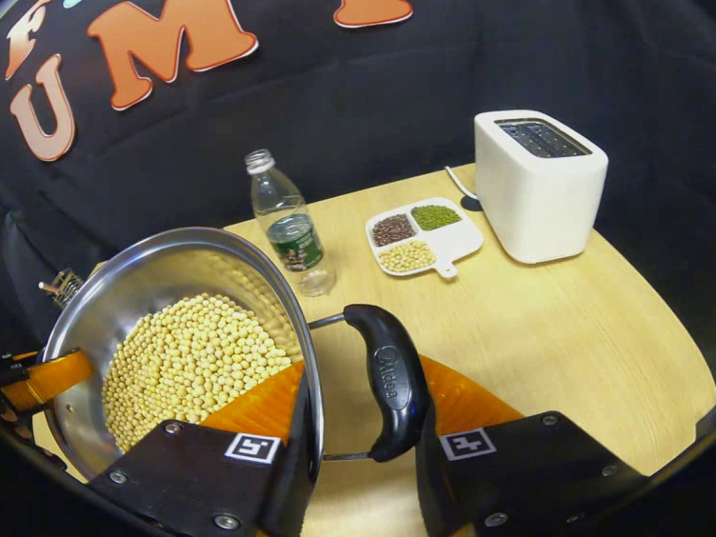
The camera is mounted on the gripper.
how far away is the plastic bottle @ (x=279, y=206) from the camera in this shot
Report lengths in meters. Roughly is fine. 0.31 meters
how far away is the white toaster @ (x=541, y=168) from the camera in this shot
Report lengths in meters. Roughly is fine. 0.26 meters
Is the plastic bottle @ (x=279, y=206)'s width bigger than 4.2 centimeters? Yes
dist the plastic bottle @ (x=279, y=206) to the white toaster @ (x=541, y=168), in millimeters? 275 millimeters
